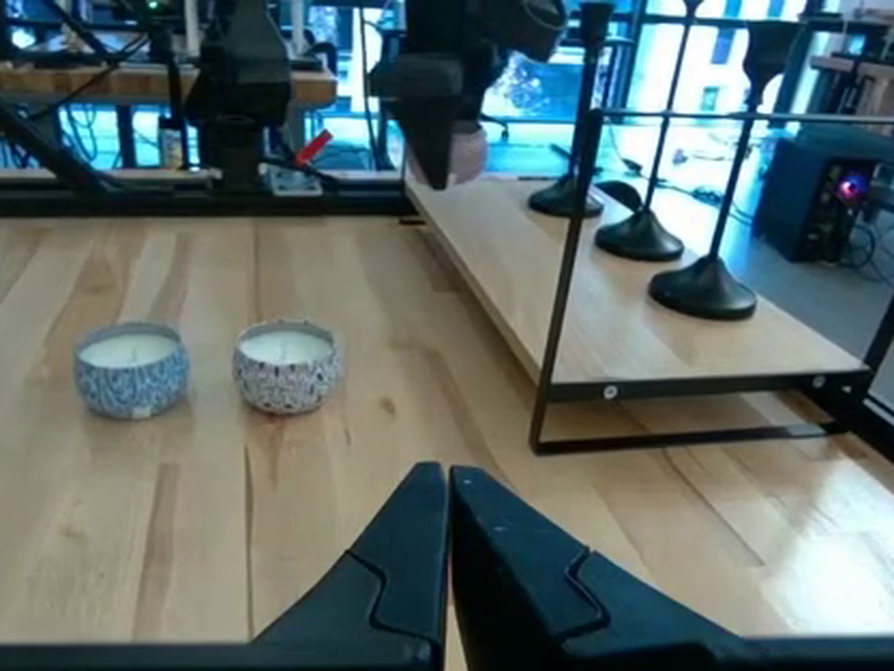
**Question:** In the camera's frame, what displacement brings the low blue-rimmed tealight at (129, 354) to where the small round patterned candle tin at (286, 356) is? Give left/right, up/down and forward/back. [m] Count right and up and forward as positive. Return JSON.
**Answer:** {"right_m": 0.089, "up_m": -0.001, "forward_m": 0.007}

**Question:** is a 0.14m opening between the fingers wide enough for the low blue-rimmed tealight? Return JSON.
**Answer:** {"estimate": true}

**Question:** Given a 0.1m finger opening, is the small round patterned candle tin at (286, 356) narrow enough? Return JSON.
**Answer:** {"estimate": true}

